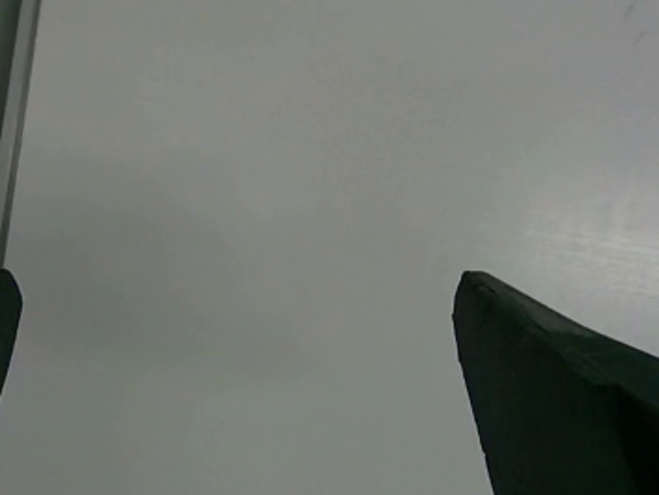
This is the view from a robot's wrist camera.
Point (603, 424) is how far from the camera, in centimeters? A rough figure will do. Approximately 9cm.
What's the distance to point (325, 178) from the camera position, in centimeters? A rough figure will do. I'd say 42cm.
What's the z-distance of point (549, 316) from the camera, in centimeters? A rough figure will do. I'd say 12cm.
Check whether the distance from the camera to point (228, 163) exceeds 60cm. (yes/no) No.
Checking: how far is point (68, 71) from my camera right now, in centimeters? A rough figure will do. It's roughly 44cm from the lens.
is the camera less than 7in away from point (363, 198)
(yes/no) No.
